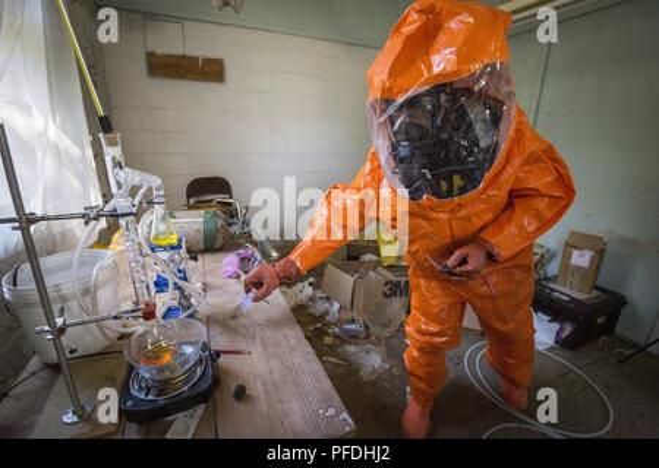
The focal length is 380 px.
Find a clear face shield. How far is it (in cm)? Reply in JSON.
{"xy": [444, 133], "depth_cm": 99.2}
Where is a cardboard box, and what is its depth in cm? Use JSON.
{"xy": [369, 293], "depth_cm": 191.1}
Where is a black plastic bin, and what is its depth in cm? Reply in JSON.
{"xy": [579, 312], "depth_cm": 179.7}
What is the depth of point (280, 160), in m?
2.793
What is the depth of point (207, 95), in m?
2.456
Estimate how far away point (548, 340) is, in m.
1.909
